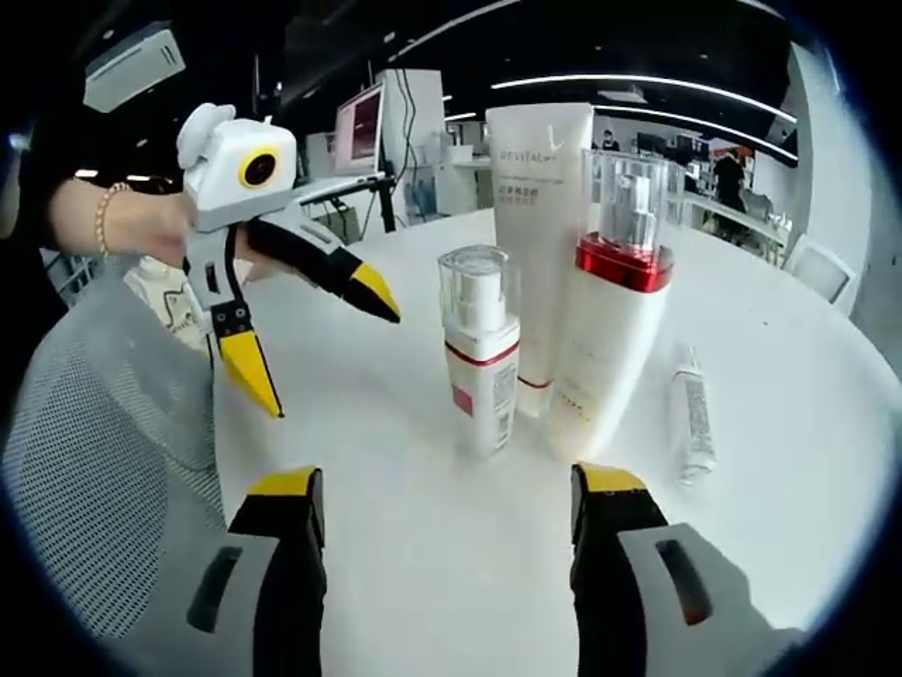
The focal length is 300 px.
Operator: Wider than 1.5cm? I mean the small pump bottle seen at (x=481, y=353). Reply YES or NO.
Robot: YES
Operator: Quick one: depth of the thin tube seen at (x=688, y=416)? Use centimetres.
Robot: Roughly 14.1cm from the viewpoint.
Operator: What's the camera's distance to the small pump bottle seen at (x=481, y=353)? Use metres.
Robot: Roughly 0.123m from the viewpoint.
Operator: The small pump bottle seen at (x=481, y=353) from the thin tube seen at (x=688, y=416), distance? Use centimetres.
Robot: Estimated: 15.0cm.
